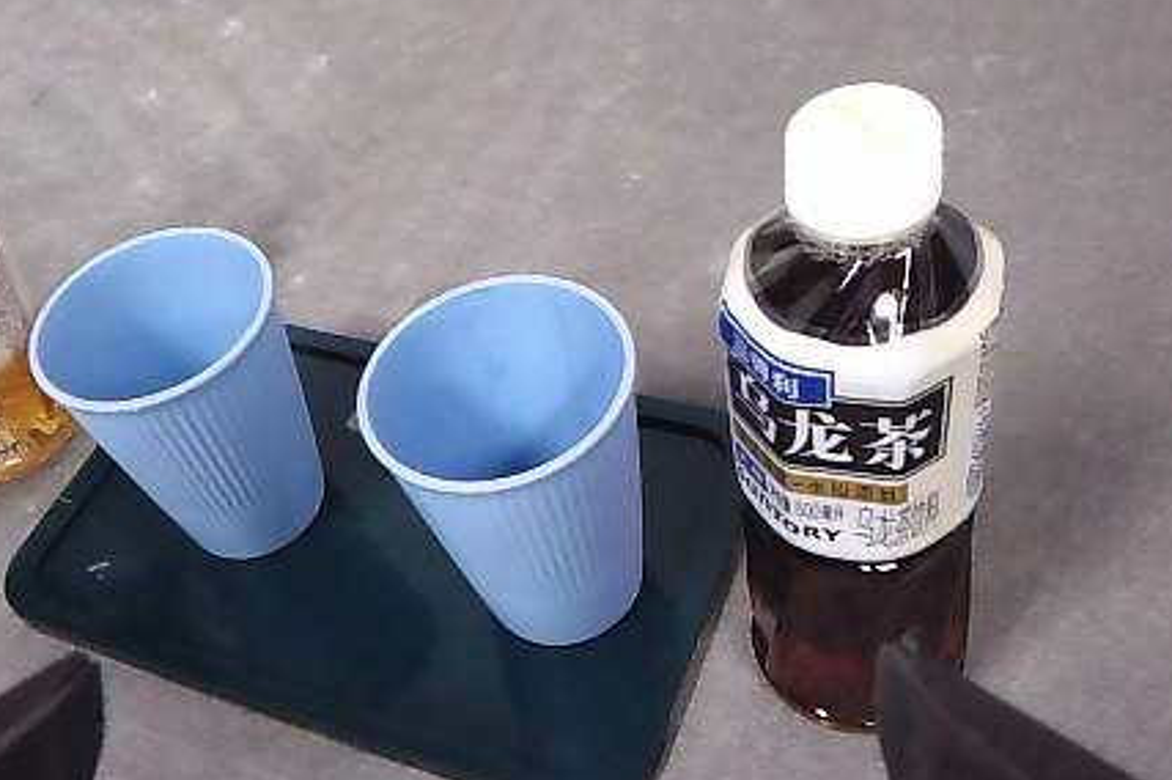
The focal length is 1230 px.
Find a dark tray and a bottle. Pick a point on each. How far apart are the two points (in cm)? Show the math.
Dark tray: at (352, 635), depth ≈ 43.3 cm
Bottle: at (865, 292), depth ≈ 25.6 cm
Gap across the image ≈ 16.4 cm
Depth gap = 43.3 − 25.6 = 17.7 cm
Distance = √(gap across the image² + depth gap²) = √(16.4² + 17.7²) = 24.1 cm
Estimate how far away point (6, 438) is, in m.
0.501
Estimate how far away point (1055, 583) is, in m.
0.395
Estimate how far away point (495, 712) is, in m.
0.402
